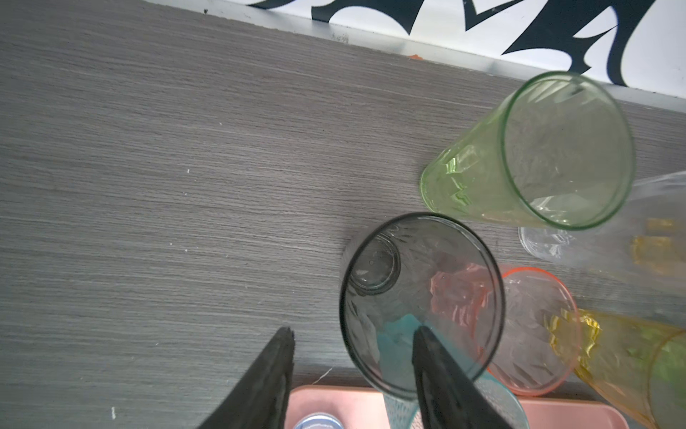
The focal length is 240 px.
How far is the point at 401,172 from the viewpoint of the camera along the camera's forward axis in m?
0.266

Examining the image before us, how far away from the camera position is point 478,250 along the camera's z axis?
0.400 ft

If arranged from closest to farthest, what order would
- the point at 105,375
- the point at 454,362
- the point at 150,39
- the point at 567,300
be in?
the point at 454,362
the point at 567,300
the point at 105,375
the point at 150,39

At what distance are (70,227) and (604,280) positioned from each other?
57.2 centimetres

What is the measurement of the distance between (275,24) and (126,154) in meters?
0.205

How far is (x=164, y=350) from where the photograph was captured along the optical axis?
224 mm

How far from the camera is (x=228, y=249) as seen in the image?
23.7 cm

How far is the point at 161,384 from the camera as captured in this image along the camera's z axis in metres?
0.221

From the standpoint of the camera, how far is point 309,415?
0.231m

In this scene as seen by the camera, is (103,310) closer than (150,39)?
Yes

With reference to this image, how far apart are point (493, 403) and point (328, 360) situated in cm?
14.8

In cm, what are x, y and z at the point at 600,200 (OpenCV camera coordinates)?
(14.4, -0.2, 13.9)

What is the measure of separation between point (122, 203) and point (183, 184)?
5.6cm

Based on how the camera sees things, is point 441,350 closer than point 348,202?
Yes

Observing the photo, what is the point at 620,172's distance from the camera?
13.8 cm

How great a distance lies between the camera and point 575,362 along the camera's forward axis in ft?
0.582

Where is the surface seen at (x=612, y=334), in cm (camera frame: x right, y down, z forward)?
(23.3, 10.9, 21.5)
